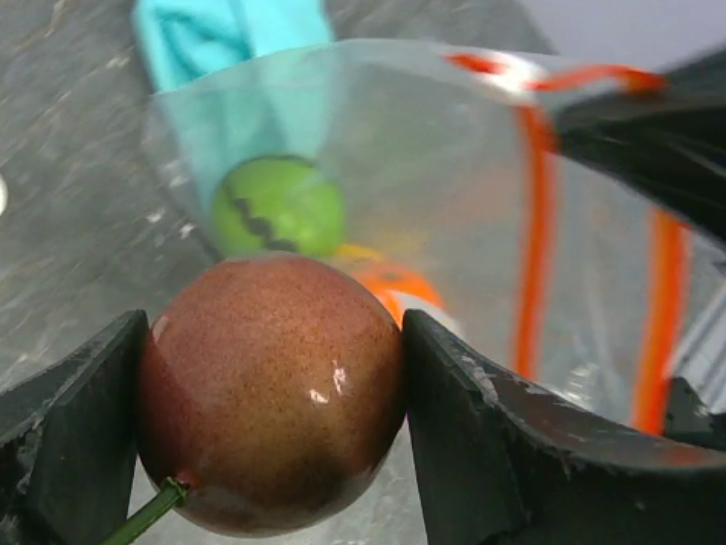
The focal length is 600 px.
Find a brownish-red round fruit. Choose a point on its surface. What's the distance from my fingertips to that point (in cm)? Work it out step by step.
Where the fingertips would meet: pixel (274, 323), depth ≈ 14.9 cm
Brownish-red round fruit: pixel (275, 362), depth ≈ 11.3 cm
Ahead = object depth − fingertip depth = 11.3 − 14.9 = -3.6 cm
Right of the fingertips ≈ 0.1 cm
Down from the fingertips ≈ 0.3 cm
Straight-line distance = √(ahead² + right² + down²) = √((-3.6)² + 0.1² + 0.3²) = 3.6 cm
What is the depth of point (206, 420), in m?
0.111
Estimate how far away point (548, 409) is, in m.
0.085
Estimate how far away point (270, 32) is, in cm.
47.3
